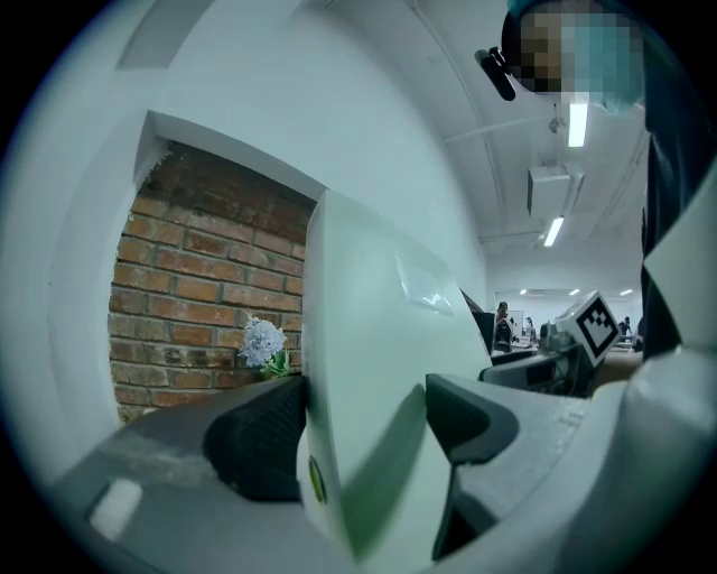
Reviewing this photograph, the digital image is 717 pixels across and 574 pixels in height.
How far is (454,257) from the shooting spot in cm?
131.3

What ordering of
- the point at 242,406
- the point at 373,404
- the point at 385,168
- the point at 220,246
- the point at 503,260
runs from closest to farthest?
the point at 242,406 → the point at 373,404 → the point at 220,246 → the point at 385,168 → the point at 503,260

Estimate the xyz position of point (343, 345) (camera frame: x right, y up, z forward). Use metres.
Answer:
(-0.010, -0.027, 0.079)

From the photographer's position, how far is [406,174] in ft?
2.433

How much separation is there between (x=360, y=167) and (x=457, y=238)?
4.208ft

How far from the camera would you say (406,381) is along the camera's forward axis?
87 mm

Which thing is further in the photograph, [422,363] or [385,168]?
[385,168]

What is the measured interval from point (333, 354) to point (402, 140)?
3.625ft

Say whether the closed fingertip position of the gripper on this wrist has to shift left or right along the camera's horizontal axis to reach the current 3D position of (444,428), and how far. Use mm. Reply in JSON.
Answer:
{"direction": "right", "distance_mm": 29}

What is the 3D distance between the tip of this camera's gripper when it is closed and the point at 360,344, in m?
0.037

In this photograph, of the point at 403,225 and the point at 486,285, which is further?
the point at 486,285

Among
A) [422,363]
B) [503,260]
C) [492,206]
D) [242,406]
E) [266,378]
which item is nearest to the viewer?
[242,406]

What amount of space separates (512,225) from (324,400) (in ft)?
12.652

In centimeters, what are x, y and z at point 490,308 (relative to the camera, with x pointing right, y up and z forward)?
(313.4, -45.2, 357.9)

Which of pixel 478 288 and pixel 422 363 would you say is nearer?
pixel 422 363

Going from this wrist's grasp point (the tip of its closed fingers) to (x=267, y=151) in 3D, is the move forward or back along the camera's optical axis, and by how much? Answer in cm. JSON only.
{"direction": "forward", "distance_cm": 18.5}

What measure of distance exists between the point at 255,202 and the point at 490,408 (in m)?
0.597

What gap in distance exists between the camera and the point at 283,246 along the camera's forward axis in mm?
487

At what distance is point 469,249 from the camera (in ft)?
6.185

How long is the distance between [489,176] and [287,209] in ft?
8.457

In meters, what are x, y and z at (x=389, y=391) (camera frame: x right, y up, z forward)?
(0.013, -0.052, 0.078)

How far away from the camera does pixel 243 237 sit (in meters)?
0.399

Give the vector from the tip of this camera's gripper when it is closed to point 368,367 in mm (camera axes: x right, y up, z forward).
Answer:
(-5, 15, -30)

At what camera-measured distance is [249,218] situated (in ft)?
1.330

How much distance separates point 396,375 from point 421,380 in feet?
0.071

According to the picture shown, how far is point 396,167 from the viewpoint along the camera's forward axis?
0.675m

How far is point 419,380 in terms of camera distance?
0.094 m
